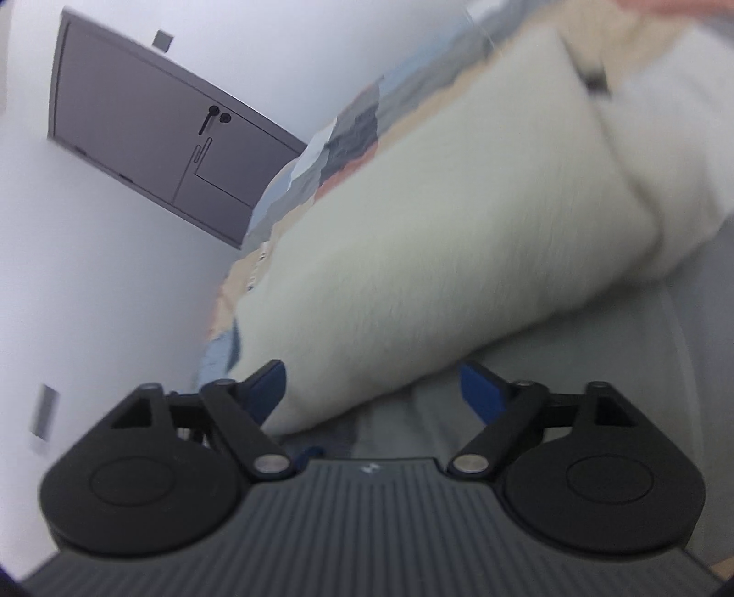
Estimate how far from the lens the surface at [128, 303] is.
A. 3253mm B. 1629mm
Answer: B
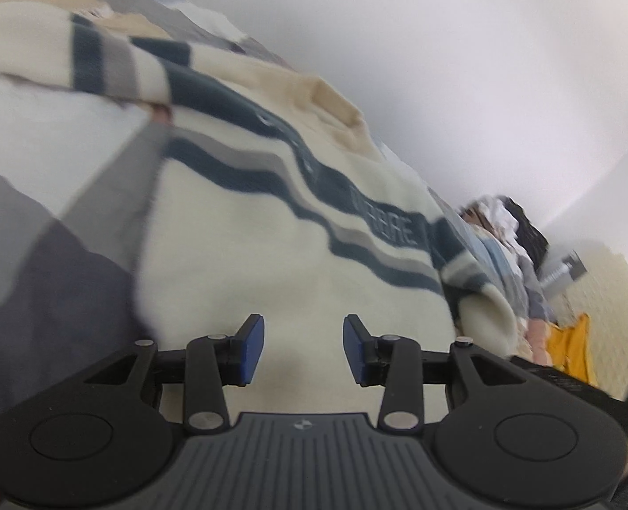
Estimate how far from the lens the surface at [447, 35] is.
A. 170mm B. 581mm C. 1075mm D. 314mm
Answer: C
